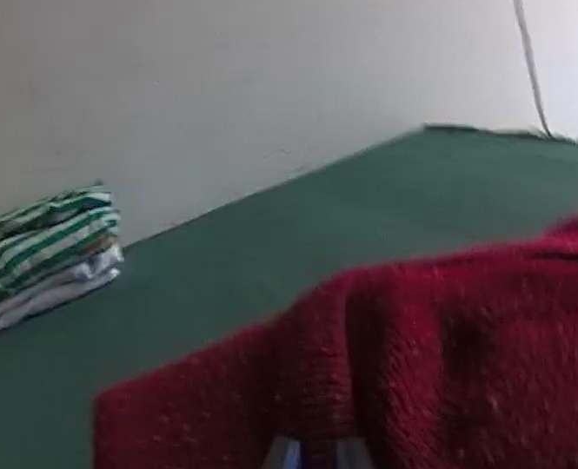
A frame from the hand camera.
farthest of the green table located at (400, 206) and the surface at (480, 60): The surface at (480, 60)
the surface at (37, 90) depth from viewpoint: 29.6 inches
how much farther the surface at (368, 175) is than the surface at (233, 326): 10.2 inches
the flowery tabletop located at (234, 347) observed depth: Not in the image
